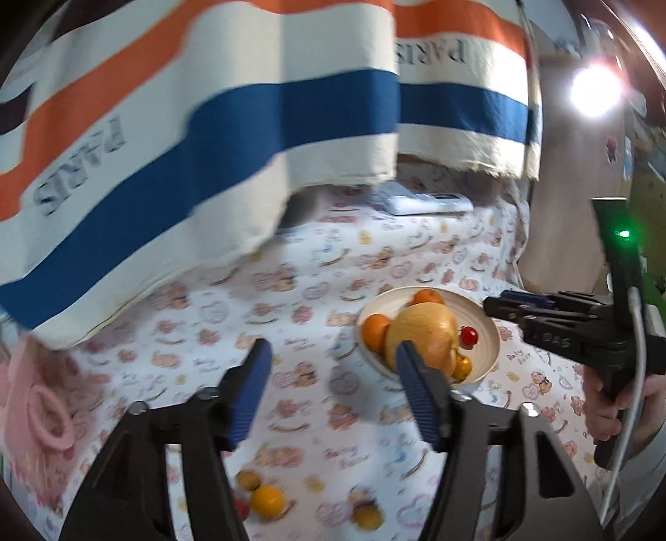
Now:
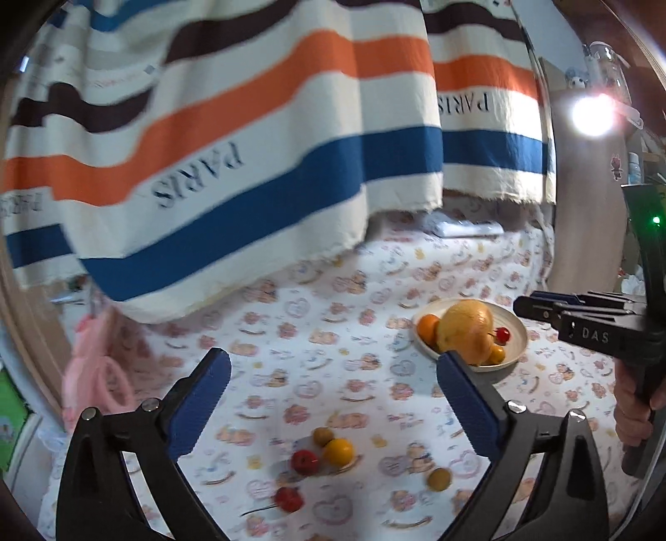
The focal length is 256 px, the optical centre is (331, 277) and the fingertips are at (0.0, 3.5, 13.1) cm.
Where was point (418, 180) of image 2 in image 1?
[362, 145]
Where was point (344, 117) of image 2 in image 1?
[244, 59]
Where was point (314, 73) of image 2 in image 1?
[207, 7]
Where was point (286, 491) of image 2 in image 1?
out of view
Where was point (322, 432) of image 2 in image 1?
[248, 477]
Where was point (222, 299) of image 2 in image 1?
[127, 312]
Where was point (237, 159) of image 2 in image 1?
[120, 139]
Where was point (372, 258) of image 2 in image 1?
[302, 247]
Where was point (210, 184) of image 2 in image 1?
[91, 176]
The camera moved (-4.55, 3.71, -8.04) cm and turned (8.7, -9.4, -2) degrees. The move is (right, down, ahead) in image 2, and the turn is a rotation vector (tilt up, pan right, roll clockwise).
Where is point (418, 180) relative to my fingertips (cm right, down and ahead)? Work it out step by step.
In image 1: (362, 145)
Lens distortion: too large to triangulate
Estimated depth: about 29.2 cm
Right of the camera: about 10.9 cm
Down from the camera: about -12.2 cm
From the fingertips = (right, down, depth) - fingertips = (10.9, -12.2, 29.2) - (0.0, 3.5, 13.1) = (10.9, -15.7, 16.1) cm
Between the fingers? no
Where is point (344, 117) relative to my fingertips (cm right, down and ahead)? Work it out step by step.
In image 1: (244, 59)
Lens distortion: too large to triangulate
Estimated depth: about 22.3 cm
Right of the camera: about 1.2 cm
Down from the camera: about -16.3 cm
From the fingertips = (right, down, depth) - fingertips = (1.2, -16.3, 22.3) - (0.0, 3.5, 13.1) = (1.2, -19.8, 9.2) cm
Between the fingers? no
